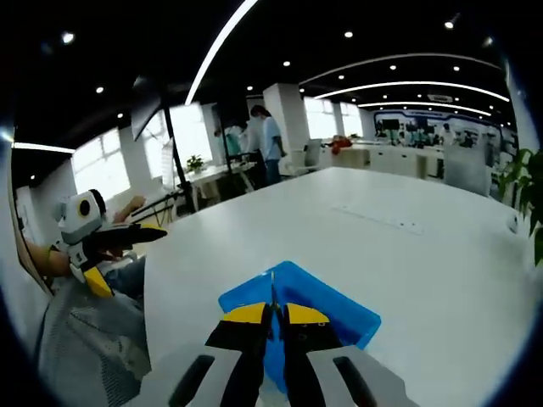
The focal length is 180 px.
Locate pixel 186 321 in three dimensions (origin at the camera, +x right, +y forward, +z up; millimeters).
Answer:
(-142, 230, -172)

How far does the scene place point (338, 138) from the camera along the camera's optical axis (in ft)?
9.29

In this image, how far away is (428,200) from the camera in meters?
0.46

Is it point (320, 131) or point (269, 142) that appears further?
point (320, 131)

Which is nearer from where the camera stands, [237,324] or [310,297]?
[237,324]

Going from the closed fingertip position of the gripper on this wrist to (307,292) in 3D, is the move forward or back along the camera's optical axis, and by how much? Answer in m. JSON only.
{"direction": "forward", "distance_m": 0.109}

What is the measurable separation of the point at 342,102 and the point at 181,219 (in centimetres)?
658.8

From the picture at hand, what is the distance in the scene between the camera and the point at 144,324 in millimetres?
221

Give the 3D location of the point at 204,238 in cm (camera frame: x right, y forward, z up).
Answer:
(-20.3, 49.4, -6.6)

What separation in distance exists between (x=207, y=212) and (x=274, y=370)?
66.0 cm

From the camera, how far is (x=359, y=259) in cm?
30.7

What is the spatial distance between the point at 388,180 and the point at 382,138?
15.825 ft

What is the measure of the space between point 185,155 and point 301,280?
433.0 centimetres

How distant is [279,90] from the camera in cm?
324.3

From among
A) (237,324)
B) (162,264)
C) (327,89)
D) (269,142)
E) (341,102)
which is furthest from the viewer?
(341,102)

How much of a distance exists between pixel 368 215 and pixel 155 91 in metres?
0.90

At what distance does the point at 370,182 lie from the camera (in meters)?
0.73

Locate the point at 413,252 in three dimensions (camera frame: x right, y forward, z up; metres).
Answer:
(0.285, 0.280, -0.074)

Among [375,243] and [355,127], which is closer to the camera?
[375,243]

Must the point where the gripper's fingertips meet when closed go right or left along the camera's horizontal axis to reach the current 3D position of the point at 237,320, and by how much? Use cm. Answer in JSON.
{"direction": "left", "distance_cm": 2.2}

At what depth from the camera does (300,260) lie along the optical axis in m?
0.34

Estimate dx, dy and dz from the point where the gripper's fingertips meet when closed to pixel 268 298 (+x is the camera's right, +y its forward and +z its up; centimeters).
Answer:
(-1.2, 12.8, -6.4)

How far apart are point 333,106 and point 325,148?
3.65m

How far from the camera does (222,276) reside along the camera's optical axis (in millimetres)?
330

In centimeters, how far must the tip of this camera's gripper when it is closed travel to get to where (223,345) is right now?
7.4

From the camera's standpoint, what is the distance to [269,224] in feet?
1.69

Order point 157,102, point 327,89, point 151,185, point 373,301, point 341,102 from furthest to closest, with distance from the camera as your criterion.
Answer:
1. point 341,102
2. point 327,89
3. point 151,185
4. point 157,102
5. point 373,301
